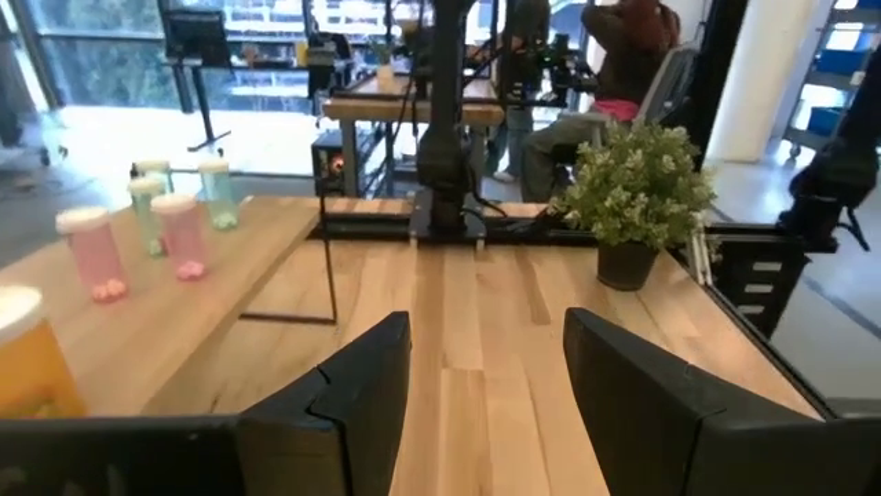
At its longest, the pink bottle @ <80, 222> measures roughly 0.06 m.
